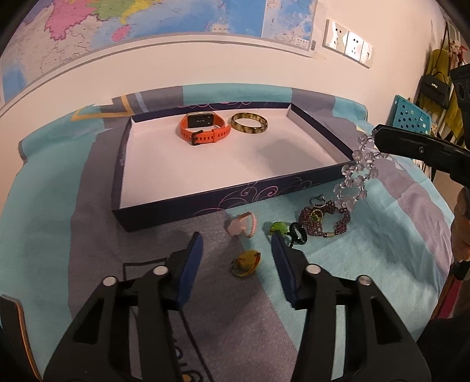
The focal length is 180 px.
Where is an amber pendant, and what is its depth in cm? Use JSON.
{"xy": [246, 262], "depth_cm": 12.6}
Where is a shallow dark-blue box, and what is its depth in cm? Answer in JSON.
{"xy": [264, 188], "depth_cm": 16.5}
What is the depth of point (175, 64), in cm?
26.8
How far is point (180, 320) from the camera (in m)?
0.10
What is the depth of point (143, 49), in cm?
21.9
